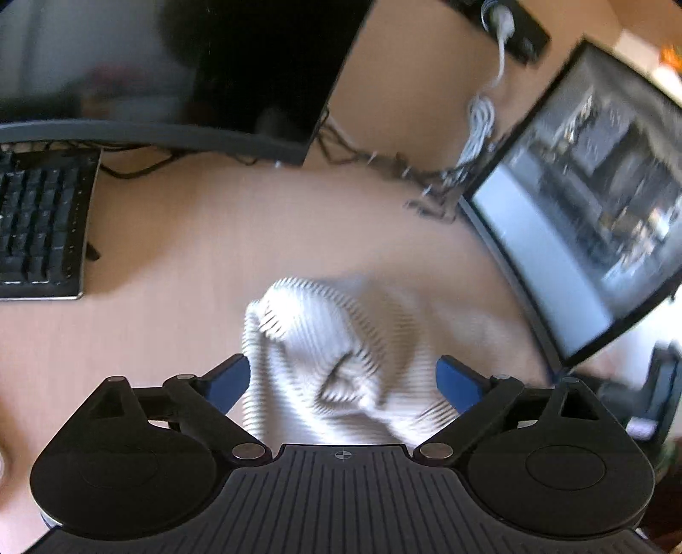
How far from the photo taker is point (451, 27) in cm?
32.7

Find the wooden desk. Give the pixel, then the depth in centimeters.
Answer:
(192,264), 25.1 centimeters

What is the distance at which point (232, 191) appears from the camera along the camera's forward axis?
0.325m

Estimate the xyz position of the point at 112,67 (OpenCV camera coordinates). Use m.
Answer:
(-0.159, -0.148, 0.137)

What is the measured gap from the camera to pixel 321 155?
0.447 metres

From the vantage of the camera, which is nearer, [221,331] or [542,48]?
[221,331]

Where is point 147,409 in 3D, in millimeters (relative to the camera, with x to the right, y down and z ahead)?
(-57, 37, 75)

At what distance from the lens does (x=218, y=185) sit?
0.320 meters

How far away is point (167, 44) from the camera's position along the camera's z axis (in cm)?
14.3

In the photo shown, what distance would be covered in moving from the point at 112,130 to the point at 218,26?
0.356 feet

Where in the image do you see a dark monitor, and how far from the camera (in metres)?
[171, 64], 0.155 metres

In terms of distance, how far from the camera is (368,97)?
0.407 m

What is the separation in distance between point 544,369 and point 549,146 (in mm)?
342

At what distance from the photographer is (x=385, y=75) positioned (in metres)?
0.382

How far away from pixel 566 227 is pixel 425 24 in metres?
0.350

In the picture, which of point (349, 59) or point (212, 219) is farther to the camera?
point (349, 59)

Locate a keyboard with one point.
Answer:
[39, 226]

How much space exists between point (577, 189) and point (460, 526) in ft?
1.644

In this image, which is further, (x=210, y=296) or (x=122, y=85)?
(x=210, y=296)

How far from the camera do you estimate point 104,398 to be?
0.068 metres
